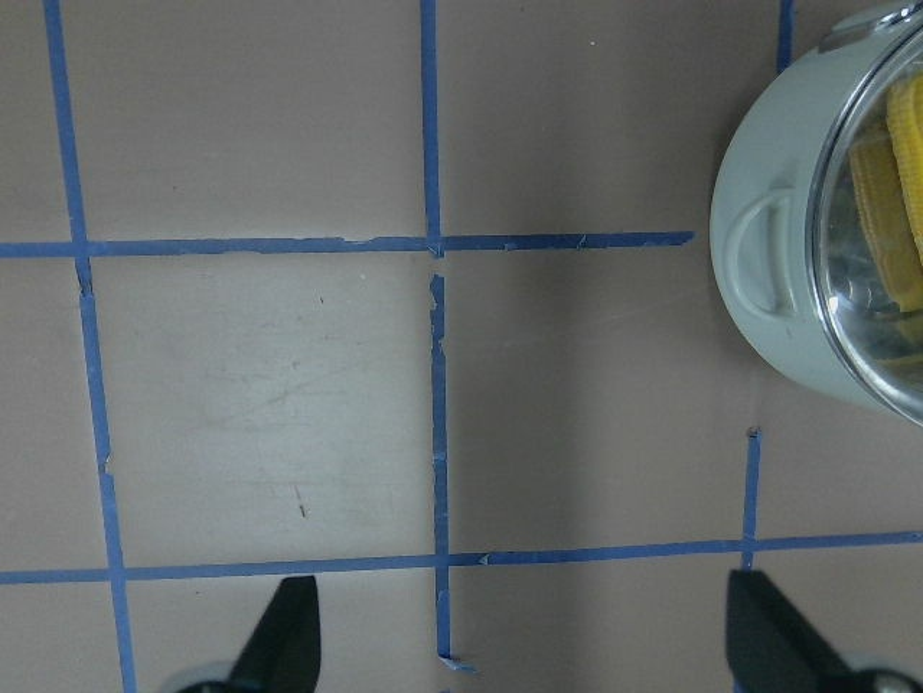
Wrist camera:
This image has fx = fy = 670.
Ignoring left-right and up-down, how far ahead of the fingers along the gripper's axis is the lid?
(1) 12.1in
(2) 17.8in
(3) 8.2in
1
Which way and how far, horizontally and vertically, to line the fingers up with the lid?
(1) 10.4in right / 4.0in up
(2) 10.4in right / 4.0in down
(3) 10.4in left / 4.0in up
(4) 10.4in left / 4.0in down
1
